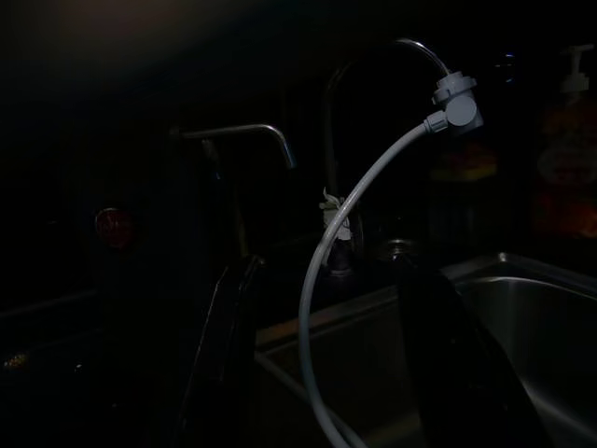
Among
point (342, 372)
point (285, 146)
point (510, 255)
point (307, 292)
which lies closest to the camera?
point (285, 146)

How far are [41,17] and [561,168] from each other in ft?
2.080

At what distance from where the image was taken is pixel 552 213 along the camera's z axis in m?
0.573

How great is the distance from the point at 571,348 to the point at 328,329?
12.48 inches

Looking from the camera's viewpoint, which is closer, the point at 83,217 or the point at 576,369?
the point at 83,217

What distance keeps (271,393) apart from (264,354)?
4.4 centimetres

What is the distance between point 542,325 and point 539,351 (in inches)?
1.46

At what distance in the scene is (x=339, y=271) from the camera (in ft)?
1.803

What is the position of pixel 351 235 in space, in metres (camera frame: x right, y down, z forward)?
(0.062, 0.015, 0.496)

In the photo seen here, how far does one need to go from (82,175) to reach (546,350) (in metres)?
0.592

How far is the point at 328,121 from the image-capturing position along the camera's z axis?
482 mm

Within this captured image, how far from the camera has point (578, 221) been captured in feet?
1.832

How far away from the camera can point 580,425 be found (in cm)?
47.8

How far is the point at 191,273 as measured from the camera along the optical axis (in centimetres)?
36.9

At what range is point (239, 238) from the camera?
45.2cm

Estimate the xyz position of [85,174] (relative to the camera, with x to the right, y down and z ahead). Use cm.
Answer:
(-18.1, -4.2, 31.3)

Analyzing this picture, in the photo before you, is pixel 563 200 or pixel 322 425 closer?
pixel 322 425

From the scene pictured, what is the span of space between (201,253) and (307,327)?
128 millimetres

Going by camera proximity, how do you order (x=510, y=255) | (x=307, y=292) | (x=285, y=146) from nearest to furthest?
(x=285, y=146)
(x=307, y=292)
(x=510, y=255)

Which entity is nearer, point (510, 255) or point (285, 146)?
point (285, 146)

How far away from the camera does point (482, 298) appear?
536 mm

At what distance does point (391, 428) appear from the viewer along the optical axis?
505 mm

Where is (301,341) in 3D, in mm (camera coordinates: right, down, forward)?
(-1, 107, 347)
